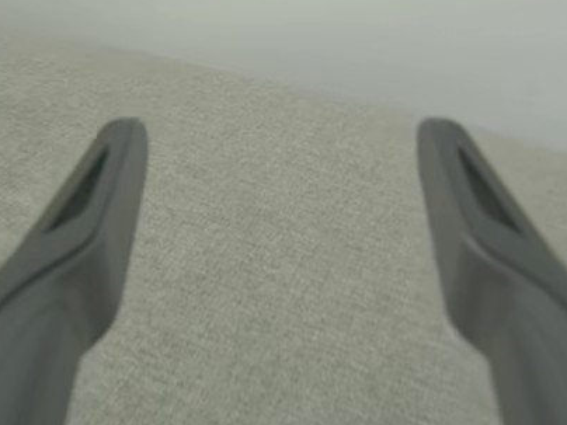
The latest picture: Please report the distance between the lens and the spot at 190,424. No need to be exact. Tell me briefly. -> That's 21 cm.
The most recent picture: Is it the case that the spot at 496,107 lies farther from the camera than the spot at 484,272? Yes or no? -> yes
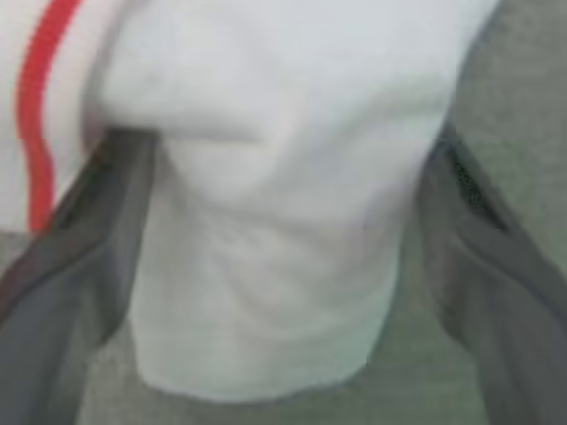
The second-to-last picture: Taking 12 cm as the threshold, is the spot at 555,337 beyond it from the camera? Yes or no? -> no
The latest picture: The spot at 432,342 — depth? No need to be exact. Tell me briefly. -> 13 cm or so.
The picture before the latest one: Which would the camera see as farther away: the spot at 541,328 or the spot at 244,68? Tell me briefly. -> It would be the spot at 244,68.
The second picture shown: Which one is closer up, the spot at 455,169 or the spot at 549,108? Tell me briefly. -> The spot at 455,169 is closer.
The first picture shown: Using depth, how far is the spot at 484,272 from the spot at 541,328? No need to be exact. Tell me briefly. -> roughly 1 cm
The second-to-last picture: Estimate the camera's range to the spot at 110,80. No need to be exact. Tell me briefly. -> That's 39 cm.
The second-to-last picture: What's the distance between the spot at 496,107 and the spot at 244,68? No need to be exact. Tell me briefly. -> It's about 21 cm.
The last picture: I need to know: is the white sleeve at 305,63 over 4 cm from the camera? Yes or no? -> yes
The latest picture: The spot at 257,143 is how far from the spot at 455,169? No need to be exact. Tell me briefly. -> Just about 3 cm.
